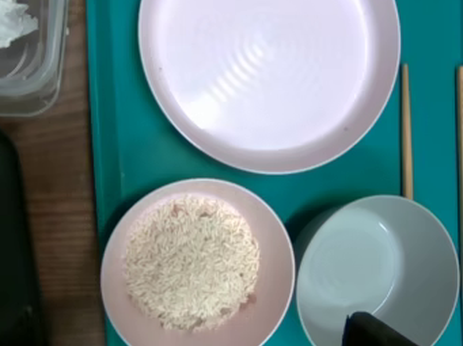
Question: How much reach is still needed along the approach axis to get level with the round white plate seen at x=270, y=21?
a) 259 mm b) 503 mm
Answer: a)

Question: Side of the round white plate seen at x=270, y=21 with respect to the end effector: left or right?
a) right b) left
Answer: a)

